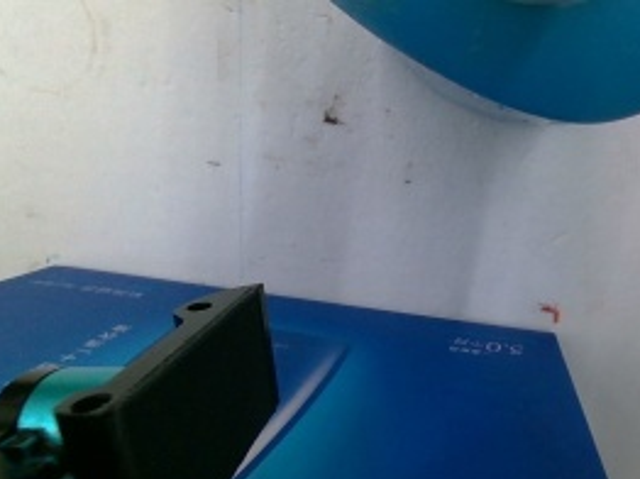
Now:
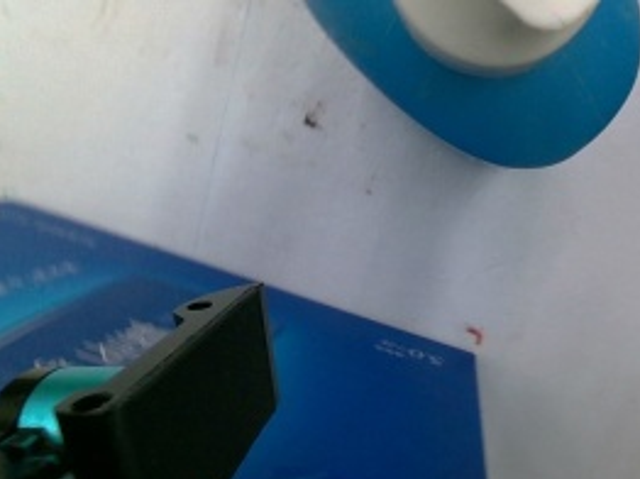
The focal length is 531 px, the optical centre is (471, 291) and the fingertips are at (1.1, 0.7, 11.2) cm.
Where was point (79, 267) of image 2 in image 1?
[130, 323]
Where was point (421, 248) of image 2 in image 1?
[475, 230]
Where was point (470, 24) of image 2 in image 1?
out of view
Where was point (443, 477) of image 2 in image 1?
out of view
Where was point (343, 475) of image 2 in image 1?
out of view
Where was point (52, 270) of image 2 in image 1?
[103, 332]
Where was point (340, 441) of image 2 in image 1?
[438, 472]
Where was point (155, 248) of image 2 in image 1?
[202, 286]
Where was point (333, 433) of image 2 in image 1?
[428, 464]
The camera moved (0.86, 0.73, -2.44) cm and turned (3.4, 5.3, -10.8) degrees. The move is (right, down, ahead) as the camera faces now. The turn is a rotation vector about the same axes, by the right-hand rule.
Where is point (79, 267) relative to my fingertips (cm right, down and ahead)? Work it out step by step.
Same point in image 1: (130, 323)
Lens distortion: small
Without the rotation = (130, 323) rotated by (-3.4, -5.3, 10.8) degrees = (53, 284)
Shift in x = 53 - 79 = -26 px
Pixels from centre = 53 - 471 = -418 px
Depth = (focal length * move right - pixels from centre * move ahead) / shift = (531 * 0.86 - (-418) * (-2.44)) / (-26) = (456.66 - 1019.92) / (-26) = -563.26 / (-26) = 21.7 cm
Right of the camera ≈ -16.2 cm
Down from the camera ≈ -1.0 cm
From the fingertips = (right, down, depth) - fingertips = (-16.2, -1.0, 21.7) - (1.1, 0.7, 11.2) = (-17.3, -1.7, 10.5) cm
Between the fingers? no
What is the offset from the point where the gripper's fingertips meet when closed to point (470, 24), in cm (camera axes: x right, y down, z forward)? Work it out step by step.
Same point in image 1: out of view, so can't triangulate
Depth ≈ 11.4 cm
Right of the camera = (x - centre x) * depth / focal length = (470 - 471) * 11.4 / 531 = 0.0 cm
Down from the camera = (y - centre y) * depth / focal length = (24 - 291) * 11.4 / 531 = -5.7 cm
From the fingertips = (right, down, depth) - fingertips = (0.0, -5.7, 11.4) - (1.1, 0.7, 11.2) = (-1.1, -6.4, 0.2) cm
Between the fingers? no
